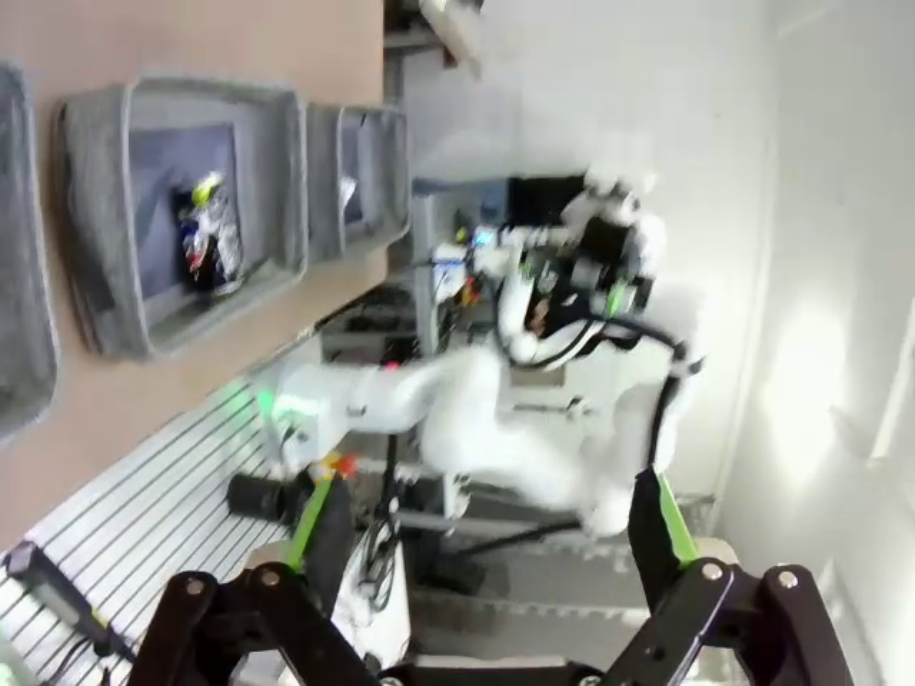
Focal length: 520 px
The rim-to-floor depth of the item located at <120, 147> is 0.084 m.
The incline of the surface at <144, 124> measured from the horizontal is 16 degrees.
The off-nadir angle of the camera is 78 degrees.
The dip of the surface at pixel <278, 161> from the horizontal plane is 87 degrees.
